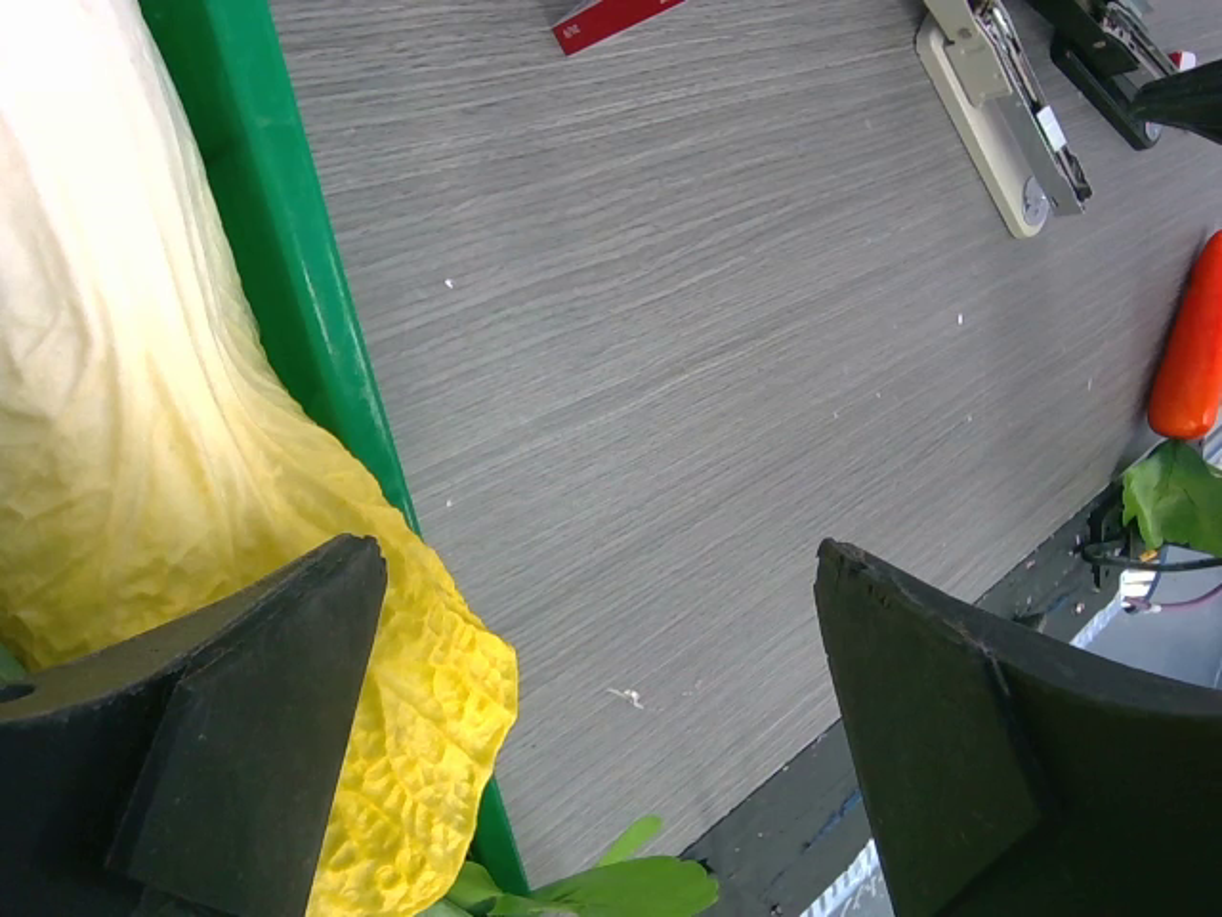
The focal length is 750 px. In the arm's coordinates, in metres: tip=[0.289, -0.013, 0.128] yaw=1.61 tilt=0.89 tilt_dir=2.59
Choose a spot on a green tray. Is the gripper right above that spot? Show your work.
Green tray: at (218, 46)
Where the gripper would land: (394, 466)
Gap right in the image ~ -0.053 m
Gap up in the image ~ 0.098 m
Image right, in the arm's axes = (cos(yaw), sin(yaw)) = (cos(1.61), sin(1.61)) = (-0.039, 0.999)
Image up, in the arm's axes = (-sin(yaw), cos(yaw)) = (-0.999, -0.039)
Move = gap right * image right + gap up * image up = -0.053 * (-0.039, 0.999) + 0.098 * (-0.999, -0.039) = (-0.096, -0.057) m
Target = tip + move = (0.289, -0.013) + (-0.096, -0.057) = (0.193, -0.070) m
Length of the move = sqrt((-0.096)**2 + (-0.057)**2) = 0.112 m
Lined up (within 0.02 m)? 0.112 >= 0.02, so no
